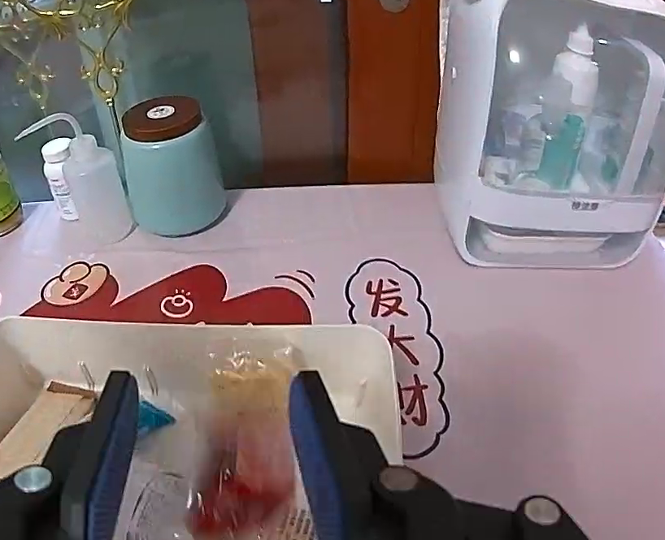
<question>Out of the tray at (367, 353) and the spot at (236, 65), which is closer in?</question>
<answer>tray at (367, 353)</answer>
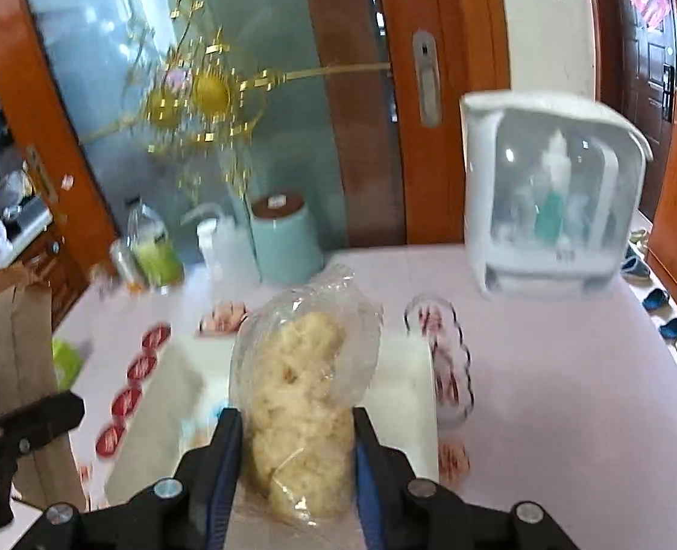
<question>Out of the white bin at (406, 425) and the teal jar at (283, 235), which is closer in?</question>
<answer>white bin</answer>
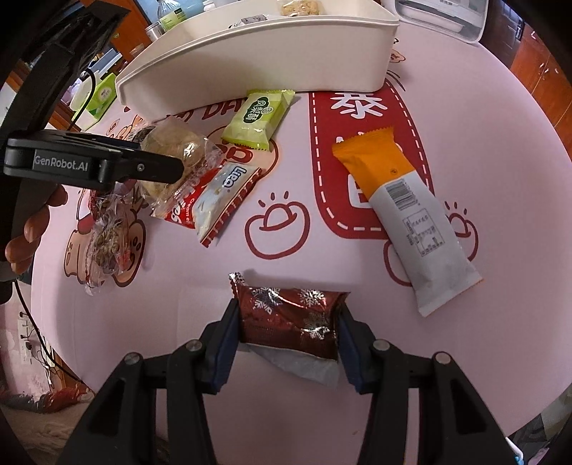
<question>Out of the red-and-white Lipo pack at (222, 200) and the spot at (255, 312), which is closer in?</question>
<answer>spot at (255, 312)</answer>
